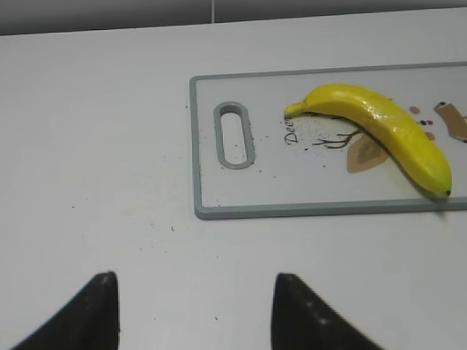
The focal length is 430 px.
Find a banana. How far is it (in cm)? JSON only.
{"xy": [387, 128], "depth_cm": 44.2}
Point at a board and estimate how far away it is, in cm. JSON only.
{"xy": [255, 182], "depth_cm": 43.6}
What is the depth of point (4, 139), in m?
0.504
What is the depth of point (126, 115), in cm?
52.3
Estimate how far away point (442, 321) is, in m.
0.342
